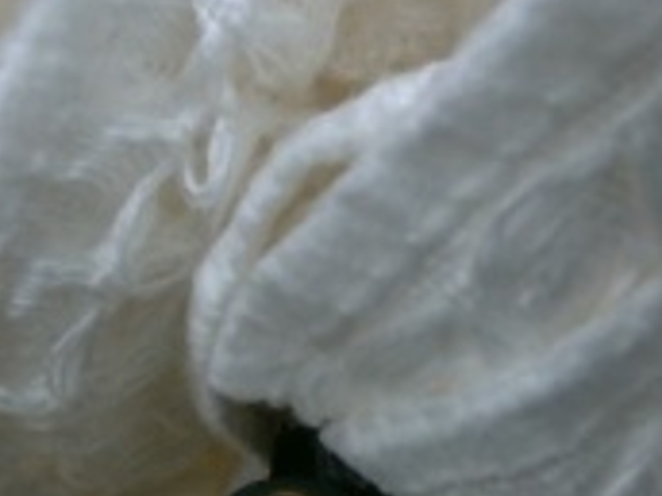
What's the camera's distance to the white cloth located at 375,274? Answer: 62 millimetres
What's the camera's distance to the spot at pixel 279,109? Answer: 75 millimetres
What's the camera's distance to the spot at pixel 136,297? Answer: 82 millimetres
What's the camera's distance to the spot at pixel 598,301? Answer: 61 millimetres
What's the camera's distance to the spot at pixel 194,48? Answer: 76 millimetres
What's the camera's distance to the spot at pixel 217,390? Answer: 77 millimetres
